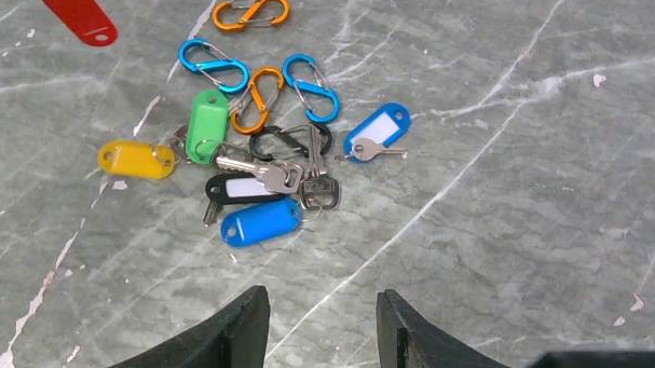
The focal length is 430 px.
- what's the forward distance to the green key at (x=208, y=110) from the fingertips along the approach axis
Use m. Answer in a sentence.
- Ignoring sideways offset, the green key at (x=208, y=110) is ahead of the fingertips along the gripper's pointing direction by 0.152 m.
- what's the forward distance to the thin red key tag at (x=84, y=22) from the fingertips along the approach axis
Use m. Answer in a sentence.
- Ignoring sideways offset, the thin red key tag at (x=84, y=22) is ahead of the fingertips along the gripper's pointing direction by 0.157 m.
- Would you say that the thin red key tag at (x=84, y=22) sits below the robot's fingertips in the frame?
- No.
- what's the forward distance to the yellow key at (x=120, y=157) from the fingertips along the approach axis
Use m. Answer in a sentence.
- Ignoring sideways offset, the yellow key at (x=120, y=157) is ahead of the fingertips along the gripper's pointing direction by 0.127 m.
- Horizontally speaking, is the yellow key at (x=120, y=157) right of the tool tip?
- no
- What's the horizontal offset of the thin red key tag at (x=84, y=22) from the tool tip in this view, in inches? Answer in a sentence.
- The TCP must translate sideways to align with the thin red key tag at (x=84, y=22), by 5.3 in left.
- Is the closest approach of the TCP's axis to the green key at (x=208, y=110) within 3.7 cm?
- no
